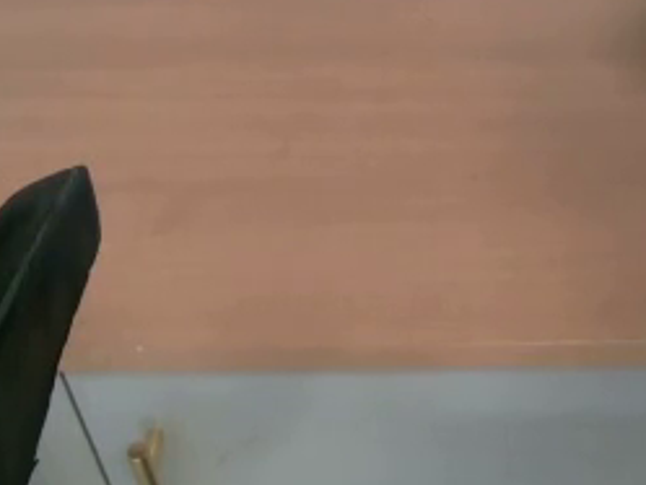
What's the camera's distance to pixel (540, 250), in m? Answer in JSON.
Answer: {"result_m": 0.424}
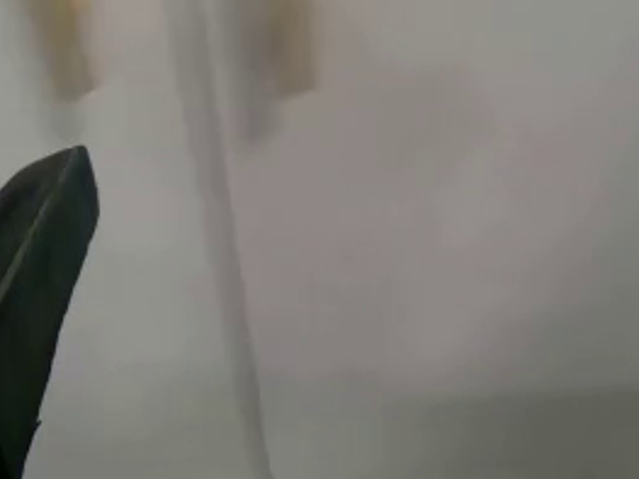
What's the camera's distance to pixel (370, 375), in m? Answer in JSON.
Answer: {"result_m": 0.410}
